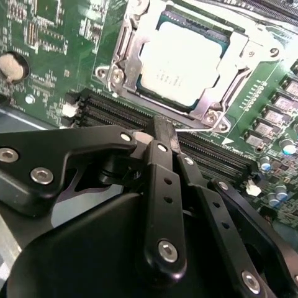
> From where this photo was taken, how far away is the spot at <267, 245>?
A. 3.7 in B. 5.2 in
A.
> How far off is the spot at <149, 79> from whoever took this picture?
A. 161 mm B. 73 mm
A.
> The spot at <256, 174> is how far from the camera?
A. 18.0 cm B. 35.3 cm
A.
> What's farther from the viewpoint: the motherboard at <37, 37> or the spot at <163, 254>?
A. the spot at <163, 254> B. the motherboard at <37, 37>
B.
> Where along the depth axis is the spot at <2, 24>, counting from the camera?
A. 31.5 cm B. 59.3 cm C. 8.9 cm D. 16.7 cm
D.
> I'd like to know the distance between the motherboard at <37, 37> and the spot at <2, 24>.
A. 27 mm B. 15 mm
A.
